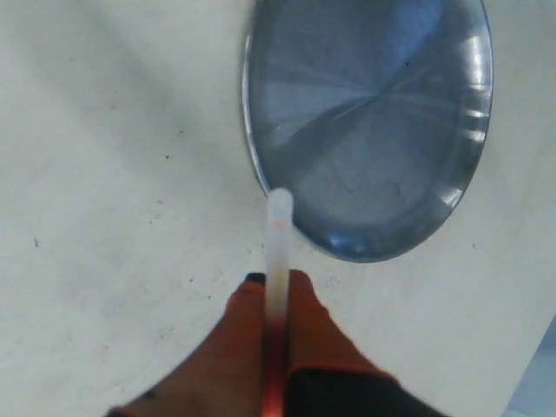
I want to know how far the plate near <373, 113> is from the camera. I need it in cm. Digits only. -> 33.8
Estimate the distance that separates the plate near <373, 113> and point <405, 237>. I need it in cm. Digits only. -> 11.1
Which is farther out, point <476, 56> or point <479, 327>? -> point <479, 327>
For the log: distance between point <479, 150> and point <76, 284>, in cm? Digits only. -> 36.5
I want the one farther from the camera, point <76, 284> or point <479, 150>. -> point <479, 150>
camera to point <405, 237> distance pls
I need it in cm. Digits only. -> 36.9
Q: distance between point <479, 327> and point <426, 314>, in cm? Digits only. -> 10.9
